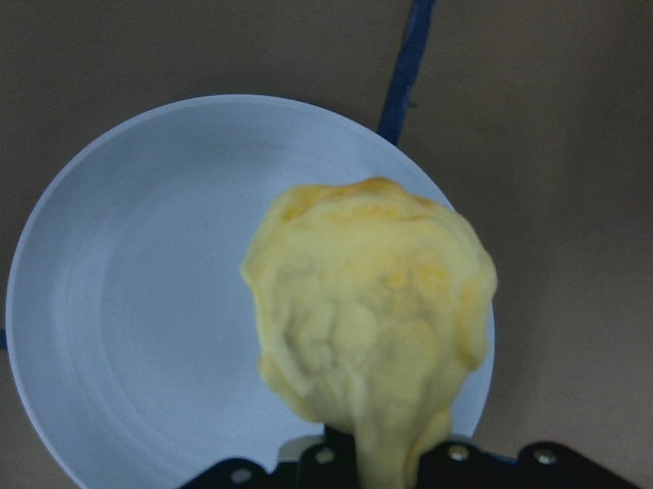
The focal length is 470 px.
[request] How distant is the spot at pixel (x=390, y=429) from the spot at pixel (x=311, y=301)? Give it in cm.
[reply] 3.5 cm
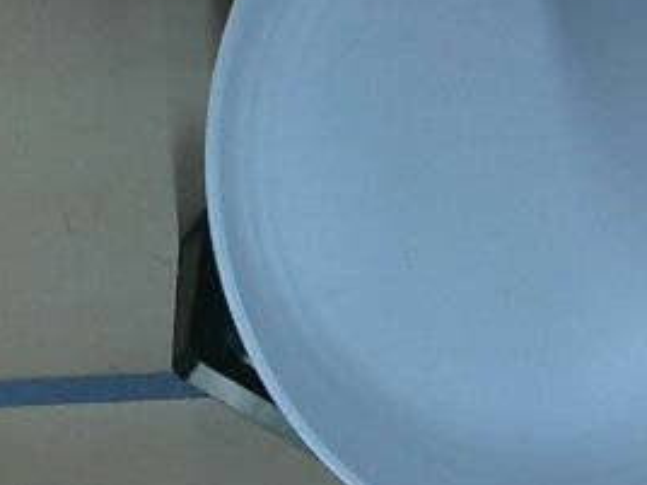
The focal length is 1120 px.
[request] How distant is the spot at pixel (x=54, y=343) from the spot at pixel (x=558, y=295)? Give it in cm.
[reply] 15.2 cm
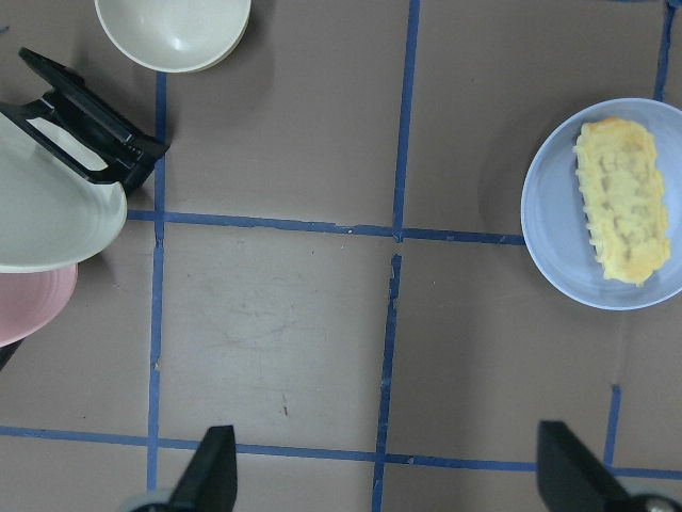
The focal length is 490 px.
[request] How distant is the spot at pixel (x=472, y=48) from the spot at pixel (x=548, y=404)? Give it in cm.
[reply] 36.8 cm
